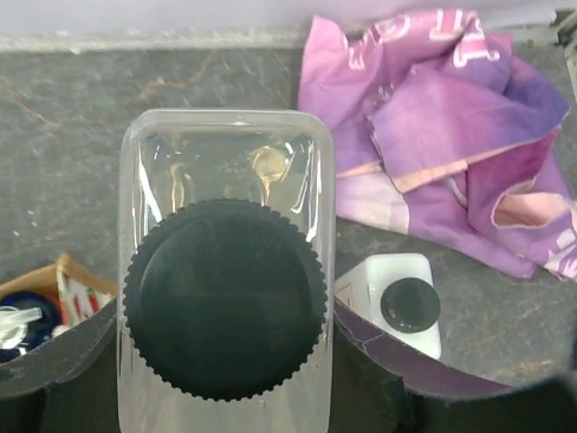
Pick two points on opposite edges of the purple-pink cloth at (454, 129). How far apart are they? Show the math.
Actual size ≈ 24.6 cm
Opposite edges: (454, 10), (454, 249)
Size in the image = 249 - 10 = 239 px
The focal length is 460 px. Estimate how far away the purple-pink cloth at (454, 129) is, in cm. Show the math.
Distance = focal length * actual size / size in the image = 460 * 24.6 / 239 = 47.3 cm
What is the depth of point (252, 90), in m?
0.53
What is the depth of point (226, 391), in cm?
9.4
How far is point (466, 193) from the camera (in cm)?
49.2
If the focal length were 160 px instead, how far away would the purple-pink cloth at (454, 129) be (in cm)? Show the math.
Distance = focal length * actual size / size in the image = 160 * 24.6 / 239 = 16.5 cm
